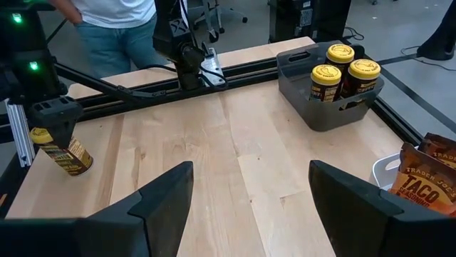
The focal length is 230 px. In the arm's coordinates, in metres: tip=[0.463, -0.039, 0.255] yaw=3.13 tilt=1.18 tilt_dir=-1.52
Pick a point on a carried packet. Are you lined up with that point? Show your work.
Carried packet: pixel (437, 145)
Going straight down, the gripper lands: below the image
Offset right in the image: about 0.218 m
Offset up in the image: about 0.117 m
Image right, in the arm's axes = (cos(yaw), sin(yaw)) = (cos(3.13), sin(3.13)) = (-1.000, 0.012)
Image up, in the arm's axes = (-sin(yaw), cos(yaw)) = (-0.012, -1.000)
Move = offset right * image right + offset up * image up = 0.218 * (-1.000, 0.012) + 0.117 * (-0.012, -1.000) = (-0.219, -0.114) m
Goal = tip + move = (0.463, -0.039) + (-0.219, -0.114) = (0.244, -0.153) m
Distance to move = sqrt((-0.219)^2 + (-0.114)^2) = 0.247 m
Lined up (within 0.02 m)? 0.247 >= 0.02, so no
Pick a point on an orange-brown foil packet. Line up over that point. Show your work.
Orange-brown foil packet: pixel (425, 183)
Going straight down, the gripper lands: below the image
Offset right in the image: about 0.193 m
Offset up in the image: about 0.082 m
Image right, in the arm's axes = (cos(yaw), sin(yaw)) = (cos(3.13), sin(3.13)) = (-1.000, 0.012)
Image up, in the arm's axes = (-sin(yaw), cos(yaw)) = (-0.012, -1.000)
Move = offset right * image right + offset up * image up = 0.193 * (-1.000, 0.012) + 0.082 * (-0.012, -1.000) = (-0.194, -0.080) m
Goal = tip + move = (0.463, -0.039) + (-0.194, -0.080) = (0.269, -0.119) m
Distance to move = sqrt((-0.194)^2 + (-0.080)^2) = 0.210 m
Lined up before the move (within 0.02 m)? 0.210 >= 0.02, so no
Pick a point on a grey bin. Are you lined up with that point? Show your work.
Grey bin: pixel (322, 114)
Going straight down, the gripper lands: below the image
Offset right in the image: about 0.131 m
Offset up in the image: about 0.260 m
Image right, in the arm's axes = (cos(yaw), sin(yaw)) = (cos(3.13), sin(3.13)) = (-1.000, 0.012)
Image up, in the arm's axes = (-sin(yaw), cos(yaw)) = (-0.012, -1.000)
Move = offset right * image right + offset up * image up = 0.131 * (-1.000, 0.012) + 0.260 * (-0.012, -1.000) = (-0.134, -0.258) m
Goal = tip + move = (0.463, -0.039) + (-0.134, -0.258) = (0.329, -0.297) m
Distance to move = sqrt((-0.134)^2 + (-0.258)^2) = 0.291 m
Lined up (within 0.02 m)? 0.291 >= 0.02, so no
